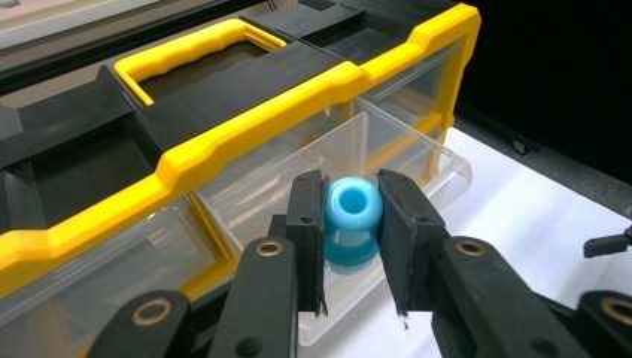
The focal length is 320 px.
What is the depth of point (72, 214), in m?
0.15
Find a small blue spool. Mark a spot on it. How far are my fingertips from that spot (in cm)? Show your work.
Where the fingertips would meet: pixel (345, 197), depth ≈ 11.2 cm
Small blue spool: pixel (354, 205), depth ≈ 9.9 cm
Ahead = object depth - fingertip depth = 9.9 - 11.2 = -1.3 cm
Right of the fingertips ≈ 0.1 cm
Down from the fingertips ≈ 0.1 cm
Distance = √(ahead² + right² + down²) = √((-1.3)² + 0.1² + 0.1²) = 1.3 cm
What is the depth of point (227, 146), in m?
0.17
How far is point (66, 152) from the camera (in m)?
0.18
